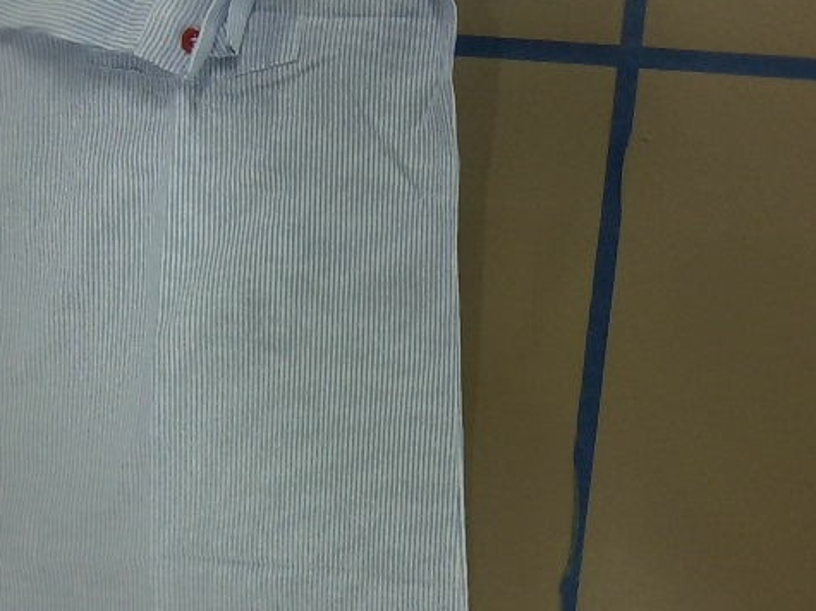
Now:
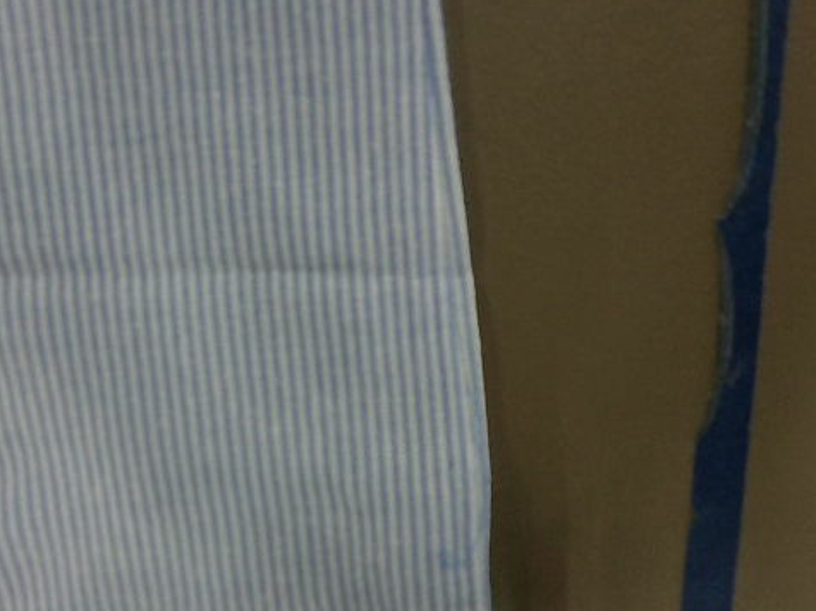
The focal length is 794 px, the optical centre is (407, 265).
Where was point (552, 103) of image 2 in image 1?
[501, 533]
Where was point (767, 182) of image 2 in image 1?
[578, 572]
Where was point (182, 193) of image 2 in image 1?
[366, 548]
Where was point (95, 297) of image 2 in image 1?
[329, 582]
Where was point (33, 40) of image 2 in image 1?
[321, 489]
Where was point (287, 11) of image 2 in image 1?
[411, 492]
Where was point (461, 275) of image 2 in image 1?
[464, 591]
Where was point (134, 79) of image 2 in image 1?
[355, 507]
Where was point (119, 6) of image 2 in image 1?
[353, 482]
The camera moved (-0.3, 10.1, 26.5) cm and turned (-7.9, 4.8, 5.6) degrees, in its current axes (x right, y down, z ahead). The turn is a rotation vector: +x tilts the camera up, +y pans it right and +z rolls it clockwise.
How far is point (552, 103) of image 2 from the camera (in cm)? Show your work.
Match in image 1: (501, 533)
Lens distortion: small
Corrected for the turn = (501, 533) rotated by (7.9, -4.8, -5.6) degrees = (451, 408)
Parallax in y = 408 - 103 = 305 px
Pixels from centre = 408 - 265 = 143 px
Depth = (focal length * move down - pixels from centre * move ahead) / parallax = (794 * 10.1 - 143 * 26.5) / 305 = (8019.4 - 3789.5) / 305 = 4229.9 / 305 = 13.9 cm
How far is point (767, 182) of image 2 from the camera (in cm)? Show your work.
Match in image 1: (578, 572)
Lens distortion: small
Corrected for the turn = (578, 572) rotated by (7.9, -4.8, -5.6) degrees = (526, 435)
Parallax in y = 435 - 182 = 253 px
Pixels from centre = 435 - 265 = 170 px
Depth = (focal length * move down - pixels from centre * move ahead) / parallax = (794 * 10.1 - 170 * 26.5) / 253 = (8019.4 - 4505) / 253 = 3514.4 / 253 = 13.9 cm
